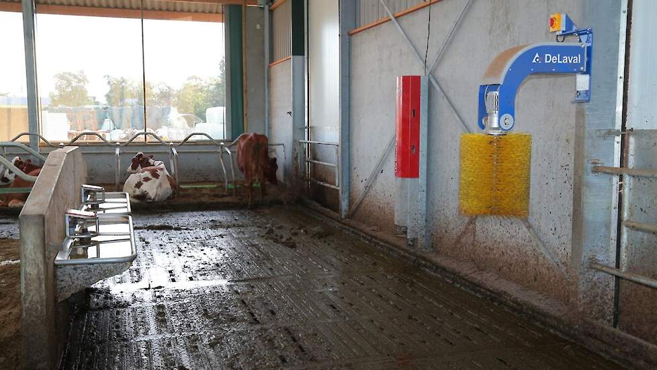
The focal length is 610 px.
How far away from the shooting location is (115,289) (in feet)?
16.6

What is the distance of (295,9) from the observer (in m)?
10.7

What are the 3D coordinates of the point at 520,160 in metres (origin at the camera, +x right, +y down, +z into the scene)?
(1.12, -0.14, 3.57)

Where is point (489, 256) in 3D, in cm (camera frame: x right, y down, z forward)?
(141, 63, 537)

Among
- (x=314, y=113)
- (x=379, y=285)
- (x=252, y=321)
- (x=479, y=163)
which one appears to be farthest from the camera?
(x=314, y=113)

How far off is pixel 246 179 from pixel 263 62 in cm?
462

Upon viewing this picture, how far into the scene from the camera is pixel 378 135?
7645 mm

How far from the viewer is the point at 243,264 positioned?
6.02 meters

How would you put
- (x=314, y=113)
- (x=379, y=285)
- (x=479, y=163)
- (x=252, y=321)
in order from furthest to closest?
(x=314, y=113) > (x=379, y=285) > (x=252, y=321) > (x=479, y=163)

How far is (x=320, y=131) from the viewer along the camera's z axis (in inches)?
401

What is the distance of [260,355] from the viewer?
3.68 metres

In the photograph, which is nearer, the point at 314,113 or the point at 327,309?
the point at 327,309

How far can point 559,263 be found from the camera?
449 cm

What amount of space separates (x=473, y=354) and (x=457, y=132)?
8.85ft

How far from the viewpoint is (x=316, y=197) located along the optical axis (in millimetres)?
10273

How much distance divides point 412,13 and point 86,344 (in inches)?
185

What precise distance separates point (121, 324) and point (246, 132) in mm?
10231

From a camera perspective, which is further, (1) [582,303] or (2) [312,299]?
(2) [312,299]

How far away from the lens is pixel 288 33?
1259 cm

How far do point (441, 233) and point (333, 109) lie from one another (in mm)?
3768

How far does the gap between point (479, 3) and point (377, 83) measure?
235 cm

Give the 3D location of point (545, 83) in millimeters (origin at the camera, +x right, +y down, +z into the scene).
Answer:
(1644, -765, 4633)

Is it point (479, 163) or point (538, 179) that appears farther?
point (538, 179)
